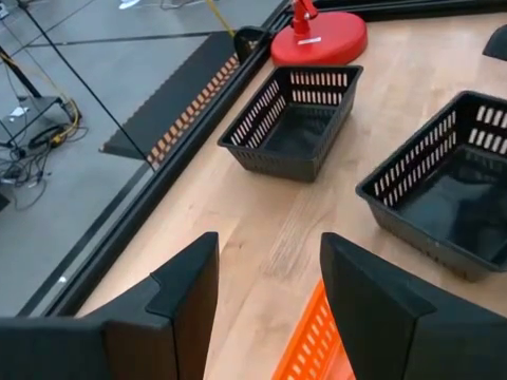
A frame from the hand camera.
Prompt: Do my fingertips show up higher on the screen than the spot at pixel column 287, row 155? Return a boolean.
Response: False

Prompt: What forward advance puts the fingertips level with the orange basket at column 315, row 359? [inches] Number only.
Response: 3.3

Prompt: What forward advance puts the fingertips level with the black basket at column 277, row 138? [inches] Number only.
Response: 13.0

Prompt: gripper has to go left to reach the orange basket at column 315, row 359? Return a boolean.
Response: False

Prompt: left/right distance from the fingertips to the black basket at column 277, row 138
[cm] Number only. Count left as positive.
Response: -3.6

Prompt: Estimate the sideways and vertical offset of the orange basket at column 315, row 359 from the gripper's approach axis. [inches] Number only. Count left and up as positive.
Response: -1.6, -5.2

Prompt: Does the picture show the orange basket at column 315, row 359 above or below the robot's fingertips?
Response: Below

